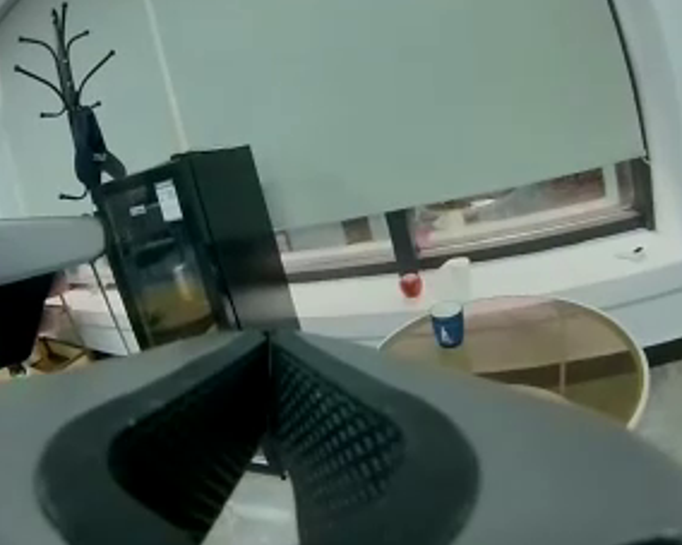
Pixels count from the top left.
The spot at pixel [226, 80] appears at a camera distance of one hundred twenty-eight centimetres.
The spot at pixel [186, 51] appears at a camera distance of one hundred twenty-six centimetres.
The spot at pixel [162, 78] appears at a camera distance of one hundred thirty-four centimetres.
The spot at pixel [190, 85] appears at a camera distance of one hundred thirty-two centimetres.
